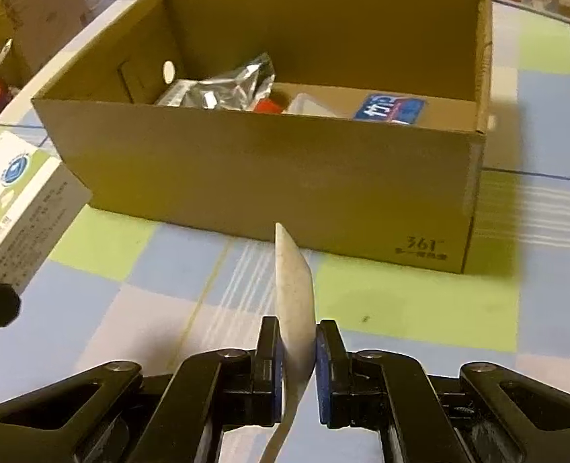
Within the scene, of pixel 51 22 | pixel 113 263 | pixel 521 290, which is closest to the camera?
pixel 521 290

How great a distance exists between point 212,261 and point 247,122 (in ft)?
0.43

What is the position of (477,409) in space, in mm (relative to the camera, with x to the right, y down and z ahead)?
(32, 30, 76)

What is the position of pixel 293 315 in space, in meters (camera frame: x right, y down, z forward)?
(0.002, 0.019, 0.113)

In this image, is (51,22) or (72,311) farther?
(51,22)

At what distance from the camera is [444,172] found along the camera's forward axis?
27.4cm

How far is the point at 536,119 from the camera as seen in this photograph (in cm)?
43.4

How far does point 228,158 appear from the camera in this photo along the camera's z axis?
327 millimetres

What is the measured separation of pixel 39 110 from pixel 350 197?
9.98 inches

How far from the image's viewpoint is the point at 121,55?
44.0 centimetres

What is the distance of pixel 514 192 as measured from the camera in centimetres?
38.2

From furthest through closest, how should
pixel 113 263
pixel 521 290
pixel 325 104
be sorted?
pixel 325 104, pixel 113 263, pixel 521 290

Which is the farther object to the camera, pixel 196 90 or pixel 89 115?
pixel 196 90

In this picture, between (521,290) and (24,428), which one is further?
(521,290)

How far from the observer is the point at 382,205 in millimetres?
313

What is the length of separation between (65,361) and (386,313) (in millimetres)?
235

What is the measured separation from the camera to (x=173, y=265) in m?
0.39

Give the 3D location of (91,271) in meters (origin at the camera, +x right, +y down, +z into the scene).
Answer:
(-0.160, 0.034, 0.394)

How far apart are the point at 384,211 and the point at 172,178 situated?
0.517 ft

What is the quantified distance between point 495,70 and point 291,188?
0.32m

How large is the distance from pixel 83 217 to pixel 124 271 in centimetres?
8.9

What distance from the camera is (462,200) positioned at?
286 millimetres

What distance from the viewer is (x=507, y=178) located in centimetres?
39.3
